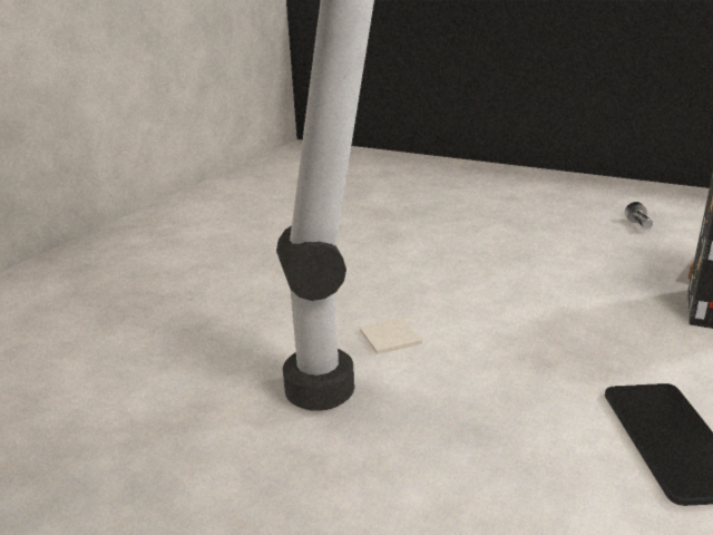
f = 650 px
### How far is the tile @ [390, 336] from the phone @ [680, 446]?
About 0.311 metres.

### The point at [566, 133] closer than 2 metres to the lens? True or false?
True.

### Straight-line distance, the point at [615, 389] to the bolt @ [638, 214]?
About 0.453 metres.

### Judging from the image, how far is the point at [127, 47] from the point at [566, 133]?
About 0.798 metres.

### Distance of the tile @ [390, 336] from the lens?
About 0.750 metres.

